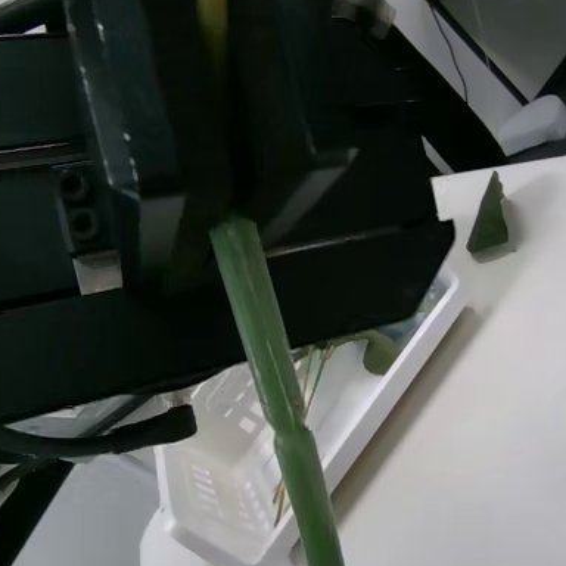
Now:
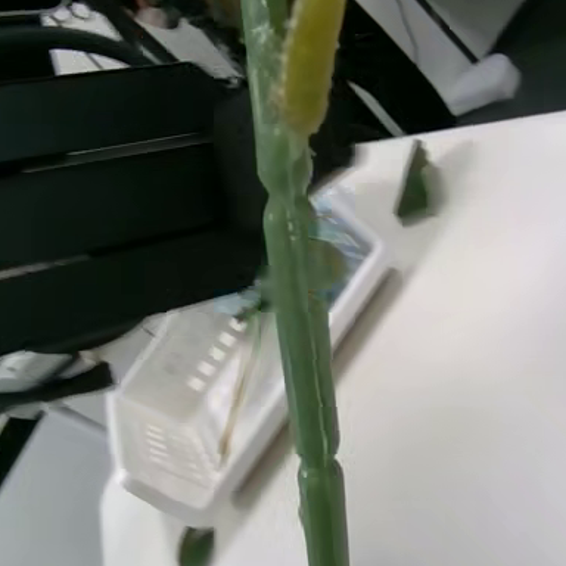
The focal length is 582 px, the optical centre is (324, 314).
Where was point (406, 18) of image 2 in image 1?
[456, 60]
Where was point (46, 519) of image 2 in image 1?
[83, 556]
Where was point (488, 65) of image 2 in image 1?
[540, 106]
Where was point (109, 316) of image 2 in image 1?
moved
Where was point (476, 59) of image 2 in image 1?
[527, 101]
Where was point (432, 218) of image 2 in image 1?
[510, 254]
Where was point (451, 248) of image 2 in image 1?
[535, 285]
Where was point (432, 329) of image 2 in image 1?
[518, 374]
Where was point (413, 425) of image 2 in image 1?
[501, 483]
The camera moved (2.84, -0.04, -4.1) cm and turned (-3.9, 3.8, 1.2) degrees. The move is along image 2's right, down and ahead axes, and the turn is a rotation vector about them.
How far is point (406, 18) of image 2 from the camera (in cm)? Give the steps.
Match in image 1: (456, 60)
Lens distortion: small
With the camera's turn undone = (456, 60) rotated by (3.9, -3.8, -1.2) degrees = (414, 13)
Shift in x = 414 - 406 = 8 px, too small to triangulate
Depth: about 239.5 cm
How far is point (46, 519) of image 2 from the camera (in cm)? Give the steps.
Match in image 1: (83, 556)
Lens distortion: small
With the camera's turn undone = (83, 556) rotated by (3.9, -3.8, -1.2) degrees = (48, 522)
Shift in y = 522 - 519 = 3 px, too small to triangulate
Depth: about 231.7 cm
